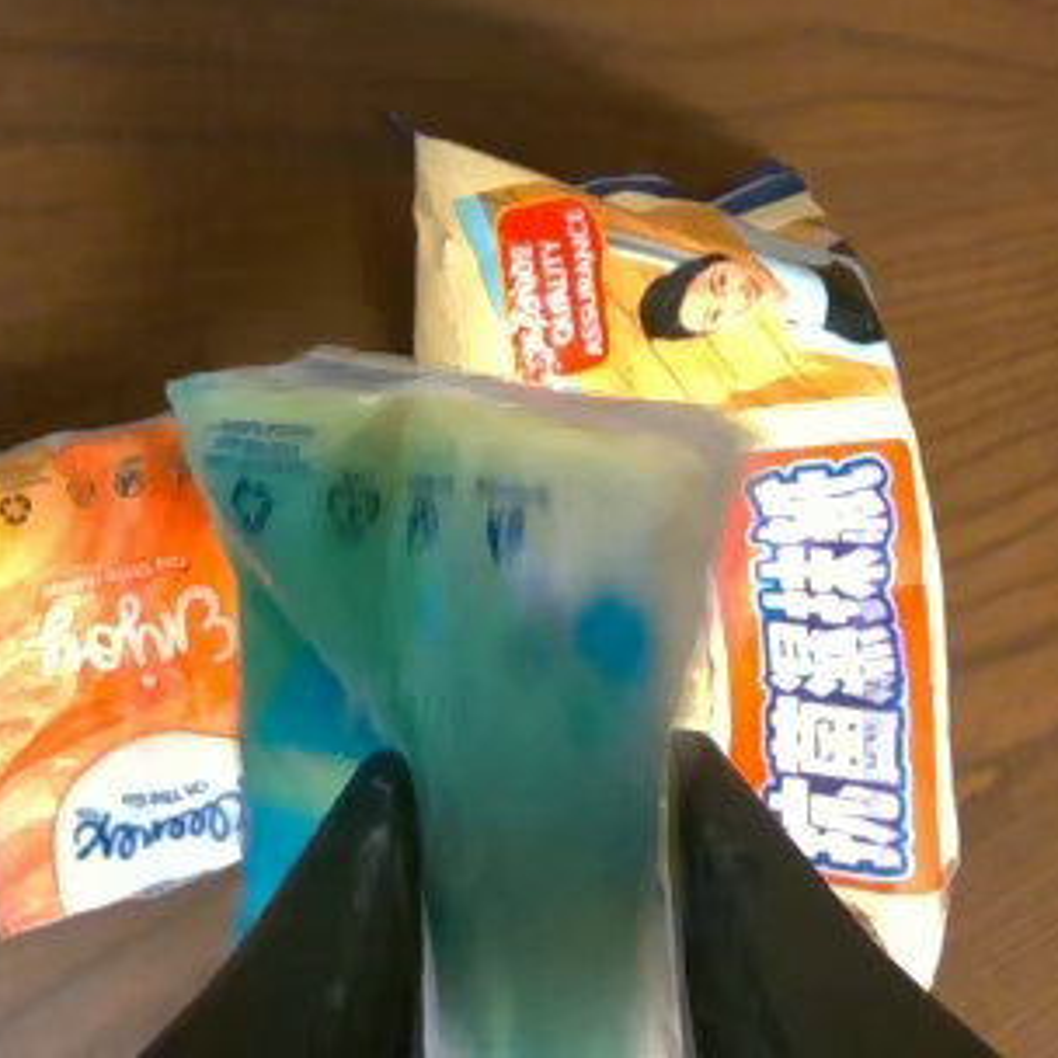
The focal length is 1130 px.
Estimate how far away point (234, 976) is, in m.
0.061
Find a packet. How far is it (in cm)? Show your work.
Pixel: (64, 572)
Opposite edges: (41, 442), (117, 898)
Size in pixels = √((117 − 41)² + (898 − 442)²) = 462 px
Real size ≈ 7.6 cm
Depth = focal length × real size ÷ size in pixels = 1130 × 7.6 ÷ 462 = 18.6 cm
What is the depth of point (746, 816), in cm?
7.7
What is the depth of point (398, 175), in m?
0.234
